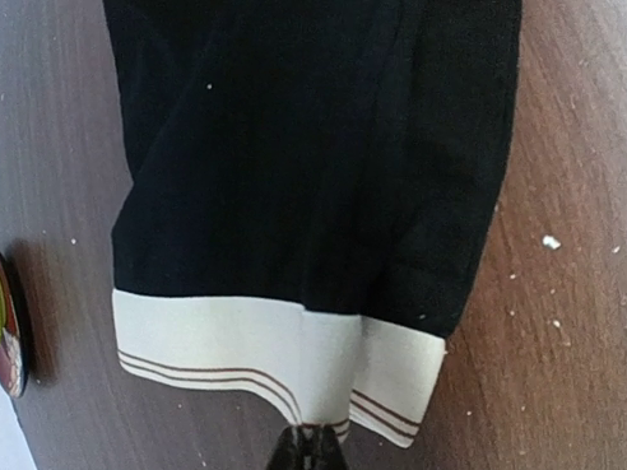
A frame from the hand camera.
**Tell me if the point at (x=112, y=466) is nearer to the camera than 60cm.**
Yes

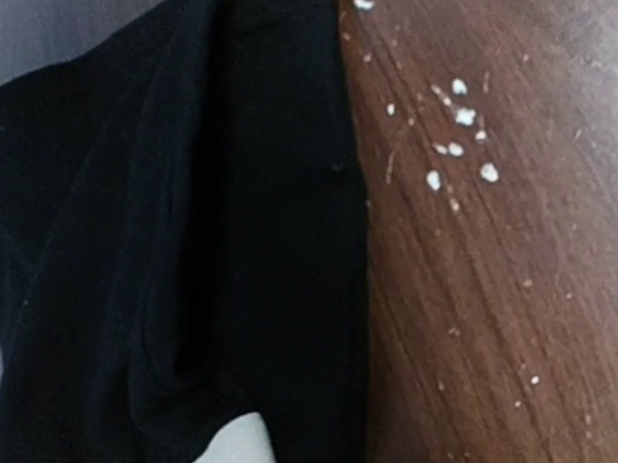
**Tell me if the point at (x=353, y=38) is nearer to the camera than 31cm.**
Yes

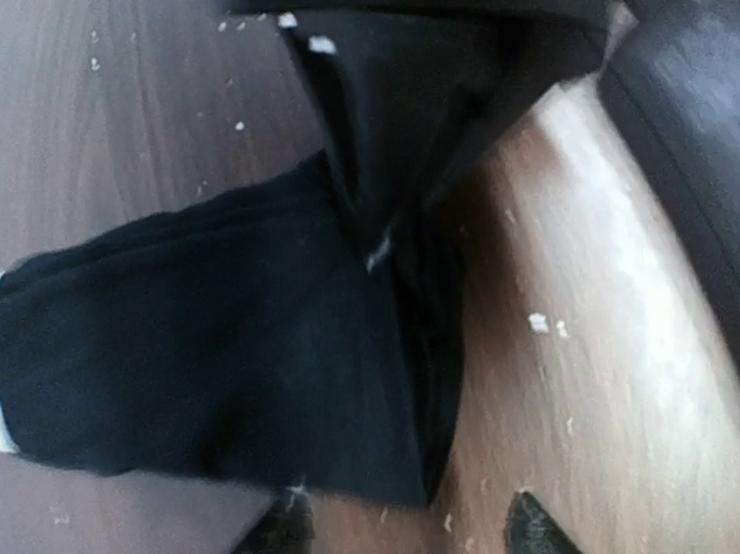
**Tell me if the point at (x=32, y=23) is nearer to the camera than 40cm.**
Yes

